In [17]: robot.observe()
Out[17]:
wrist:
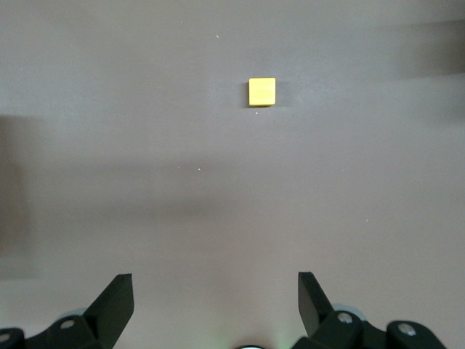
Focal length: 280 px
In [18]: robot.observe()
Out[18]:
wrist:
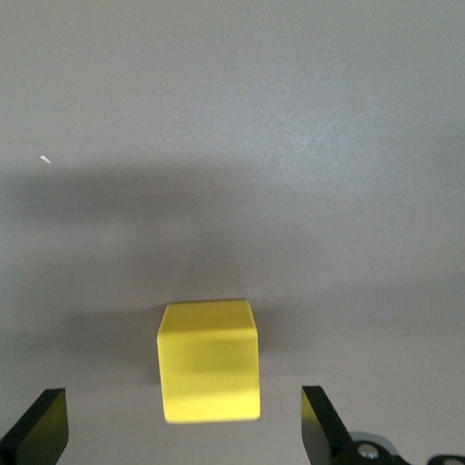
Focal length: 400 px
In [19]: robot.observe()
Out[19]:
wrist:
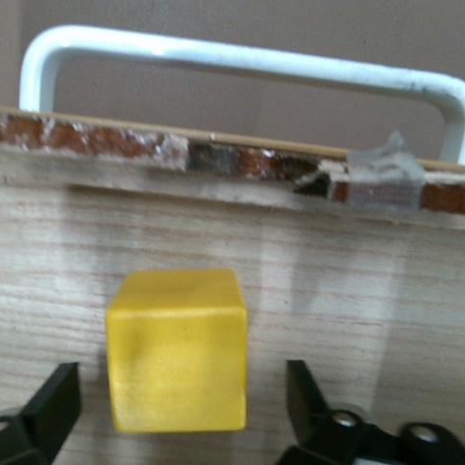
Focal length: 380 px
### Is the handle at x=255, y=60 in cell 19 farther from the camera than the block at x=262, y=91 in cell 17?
no

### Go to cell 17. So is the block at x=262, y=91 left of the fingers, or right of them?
right

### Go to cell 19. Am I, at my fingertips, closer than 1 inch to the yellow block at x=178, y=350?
no

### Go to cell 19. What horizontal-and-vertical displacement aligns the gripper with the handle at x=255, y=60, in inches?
right: 1.0, up: 4.8

